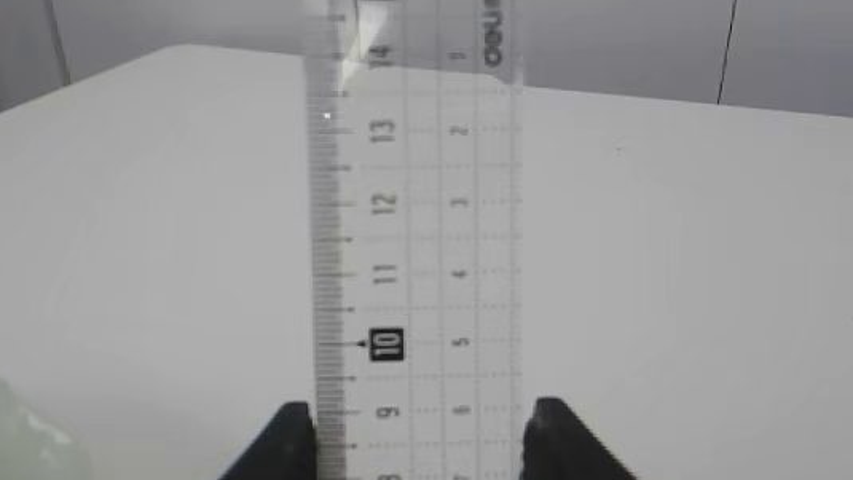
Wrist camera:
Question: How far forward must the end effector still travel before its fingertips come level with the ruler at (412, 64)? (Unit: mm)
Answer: approx. 10 mm

